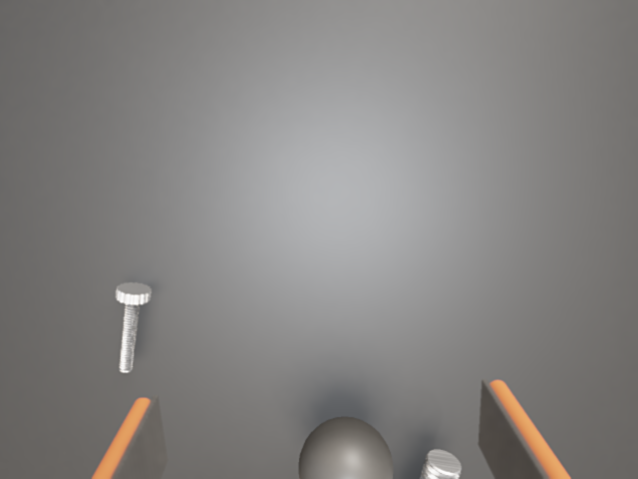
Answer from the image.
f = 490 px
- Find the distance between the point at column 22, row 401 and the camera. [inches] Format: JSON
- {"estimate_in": 9.3}
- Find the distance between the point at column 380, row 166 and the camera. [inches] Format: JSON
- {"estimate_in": 8.2}
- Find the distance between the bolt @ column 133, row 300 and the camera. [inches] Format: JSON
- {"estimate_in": 8.2}
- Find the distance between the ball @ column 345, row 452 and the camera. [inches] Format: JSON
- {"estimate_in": 8.1}
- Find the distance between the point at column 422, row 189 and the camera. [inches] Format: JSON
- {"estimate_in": 8.3}
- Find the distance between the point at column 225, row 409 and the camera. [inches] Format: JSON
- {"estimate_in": 9.4}
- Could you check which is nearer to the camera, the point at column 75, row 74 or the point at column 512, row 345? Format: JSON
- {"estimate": "point at column 75, row 74"}
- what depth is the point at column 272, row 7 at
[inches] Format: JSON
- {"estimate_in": 7.6}
